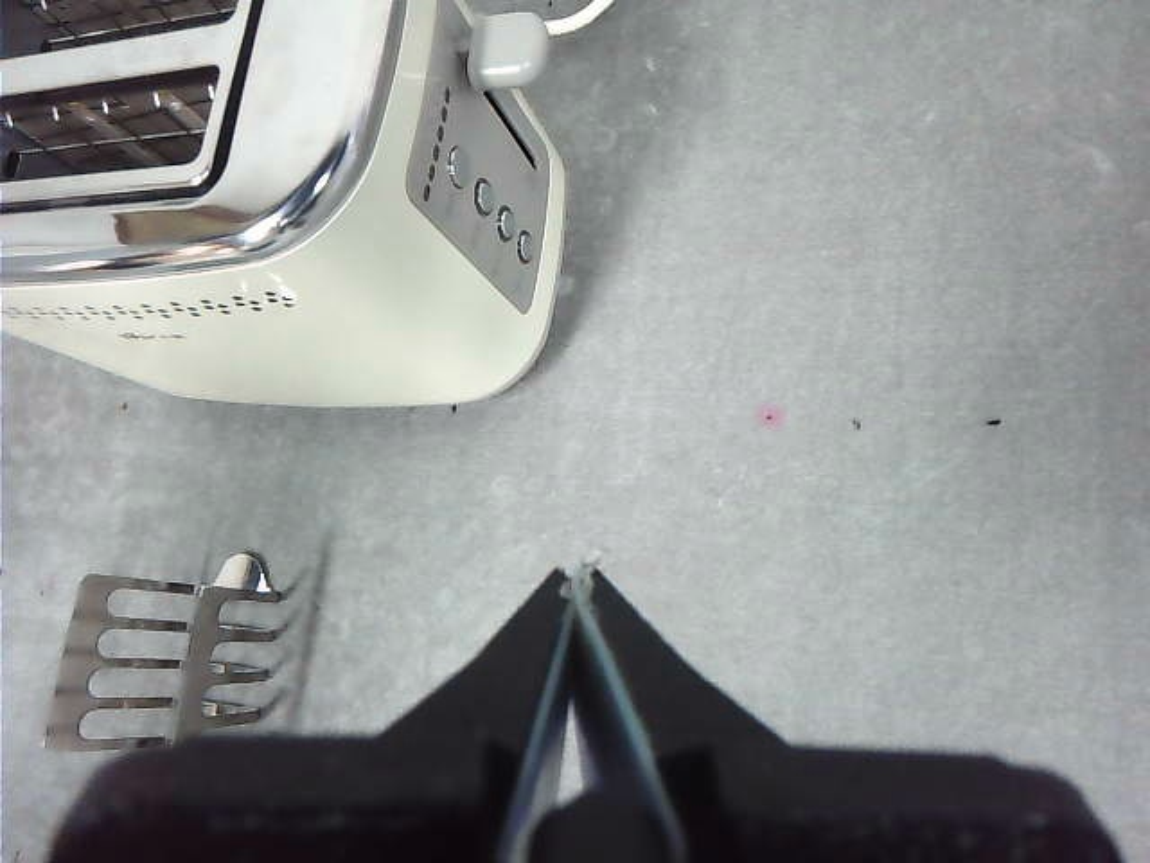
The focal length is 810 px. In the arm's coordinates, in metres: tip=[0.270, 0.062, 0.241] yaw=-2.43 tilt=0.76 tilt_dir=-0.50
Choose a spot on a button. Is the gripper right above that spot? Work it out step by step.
Button: pixel (459, 168)
Spot straight below the gripper: (757, 661)
Offset right in the picture ≈ -0.080 m
Offset up in the picture ≈ 0.165 m
Picture right, in the arm's axes = (cos(yaw), sin(yaw)) = (cos(-2.43), sin(-2.43)) = (-0.757, -0.653)
Picture up, in the arm's axes = (-sin(yaw), cos(yaw)) = (0.653, -0.757)
Move = offset right · picture right + offset up · picture up = -0.080 · (-0.757, -0.653) + 0.165 · (0.653, -0.757) = (0.168, -0.073) m
Target = tip + move = (0.270, 0.062) + (0.168, -0.073) = (0.438, -0.011) m
Length of the move = √(0.168² + (-0.073)²) = 0.183 m
Lined up (within 0.02 m)? 0.183 ≥ 0.02, so no
